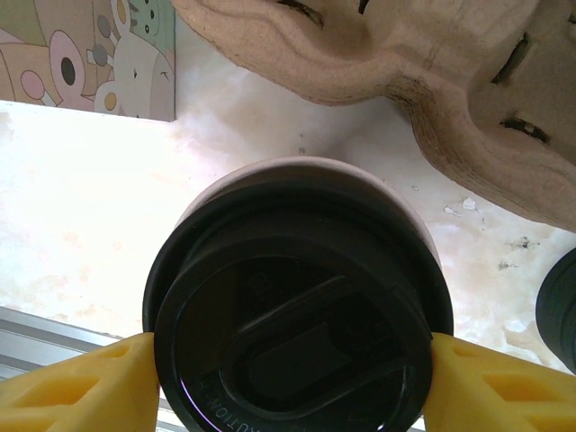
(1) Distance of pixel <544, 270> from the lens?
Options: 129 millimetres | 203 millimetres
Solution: 203 millimetres
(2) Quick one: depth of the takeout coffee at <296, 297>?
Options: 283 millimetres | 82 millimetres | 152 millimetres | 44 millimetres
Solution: 82 millimetres
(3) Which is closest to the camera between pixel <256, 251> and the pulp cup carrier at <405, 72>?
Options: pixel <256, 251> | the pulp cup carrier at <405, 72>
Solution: pixel <256, 251>
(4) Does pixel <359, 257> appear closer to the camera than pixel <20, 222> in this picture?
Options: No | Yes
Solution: Yes
